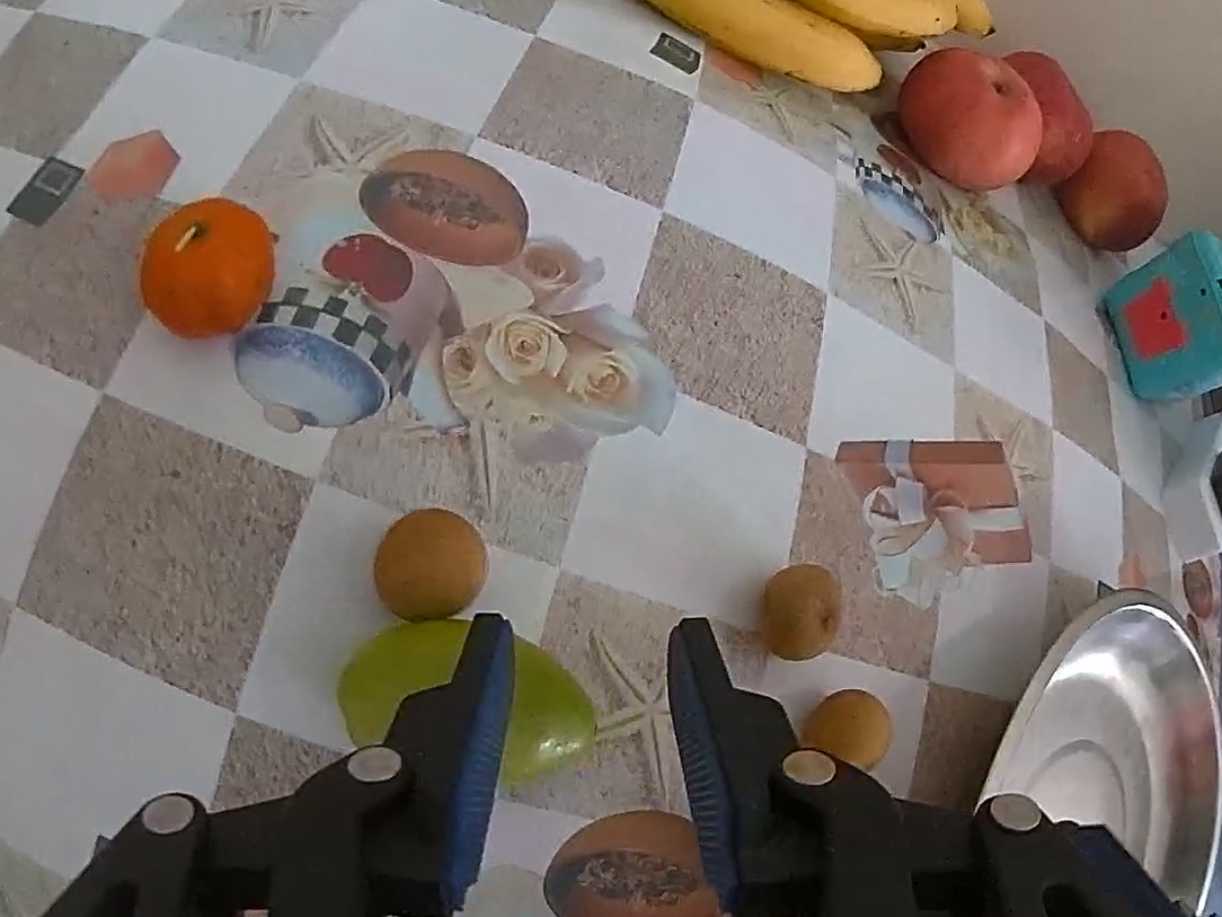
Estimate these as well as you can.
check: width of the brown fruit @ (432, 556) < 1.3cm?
no
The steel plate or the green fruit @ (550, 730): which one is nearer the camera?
green fruit
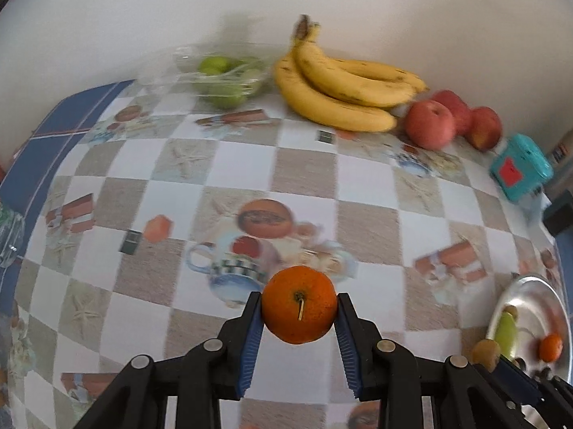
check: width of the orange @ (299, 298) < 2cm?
no
